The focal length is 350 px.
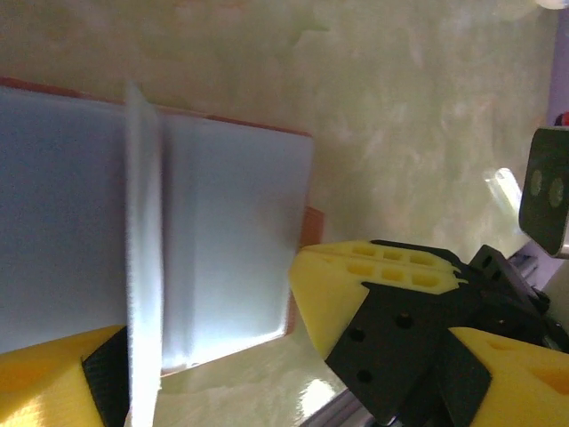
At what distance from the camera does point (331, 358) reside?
131 millimetres

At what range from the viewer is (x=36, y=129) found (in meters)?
0.095

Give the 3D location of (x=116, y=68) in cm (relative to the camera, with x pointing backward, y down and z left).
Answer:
(-11.5, -4.8, 5.6)

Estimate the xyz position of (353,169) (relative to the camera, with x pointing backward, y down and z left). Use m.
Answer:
(-0.204, -0.026, -0.040)

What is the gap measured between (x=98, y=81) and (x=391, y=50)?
17.0 centimetres

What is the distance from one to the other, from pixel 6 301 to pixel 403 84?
228 mm

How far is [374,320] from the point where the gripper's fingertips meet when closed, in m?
0.041

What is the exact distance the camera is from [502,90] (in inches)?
13.19

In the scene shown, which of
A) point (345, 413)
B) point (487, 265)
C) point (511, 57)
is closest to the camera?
point (487, 265)

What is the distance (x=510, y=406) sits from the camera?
6.8 cm

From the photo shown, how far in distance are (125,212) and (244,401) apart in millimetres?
117

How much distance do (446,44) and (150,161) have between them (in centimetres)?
24.1

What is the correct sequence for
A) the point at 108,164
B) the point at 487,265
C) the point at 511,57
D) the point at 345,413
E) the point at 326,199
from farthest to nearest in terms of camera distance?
the point at 511,57 → the point at 345,413 → the point at 326,199 → the point at 487,265 → the point at 108,164

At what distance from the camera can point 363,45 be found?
0.194 meters

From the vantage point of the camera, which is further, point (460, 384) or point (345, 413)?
point (345, 413)

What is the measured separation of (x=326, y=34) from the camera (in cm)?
17.5

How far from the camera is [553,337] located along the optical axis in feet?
0.397

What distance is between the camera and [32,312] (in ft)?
0.330

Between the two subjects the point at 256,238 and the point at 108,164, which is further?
the point at 256,238

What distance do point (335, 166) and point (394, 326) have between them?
0.098 meters

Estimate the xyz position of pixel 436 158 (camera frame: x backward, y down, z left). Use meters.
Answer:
(-0.269, -0.042, -0.118)

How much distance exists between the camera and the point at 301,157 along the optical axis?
0.157 meters

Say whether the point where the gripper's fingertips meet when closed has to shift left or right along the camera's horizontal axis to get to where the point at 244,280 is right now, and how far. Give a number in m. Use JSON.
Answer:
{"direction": "left", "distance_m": 0.018}

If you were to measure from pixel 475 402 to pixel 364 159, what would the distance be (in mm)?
150

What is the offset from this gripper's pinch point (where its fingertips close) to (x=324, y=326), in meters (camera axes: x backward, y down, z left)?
(-0.036, 0.012, -0.014)

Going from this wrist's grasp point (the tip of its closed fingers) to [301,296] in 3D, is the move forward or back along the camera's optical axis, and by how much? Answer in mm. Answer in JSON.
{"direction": "forward", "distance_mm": 47}

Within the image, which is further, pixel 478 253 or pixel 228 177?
pixel 478 253
